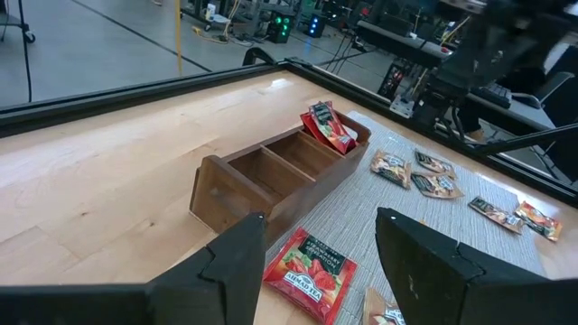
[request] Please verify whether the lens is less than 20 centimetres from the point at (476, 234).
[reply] no
